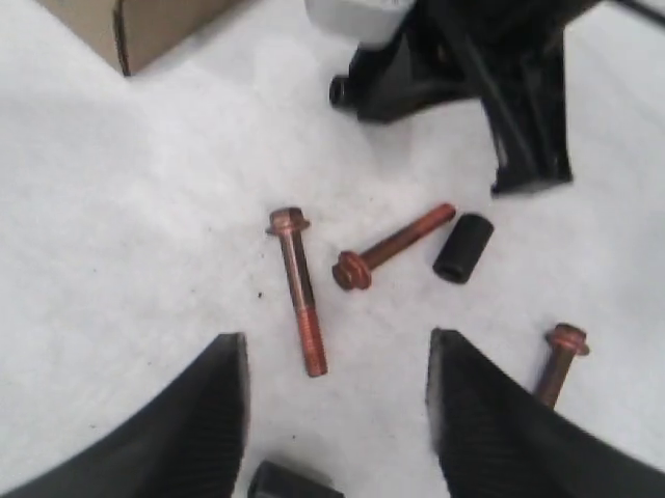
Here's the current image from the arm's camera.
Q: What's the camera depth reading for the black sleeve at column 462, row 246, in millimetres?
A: 228 mm
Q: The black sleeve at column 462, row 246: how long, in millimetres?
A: 33 mm
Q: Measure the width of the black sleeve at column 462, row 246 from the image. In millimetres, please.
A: 17 mm
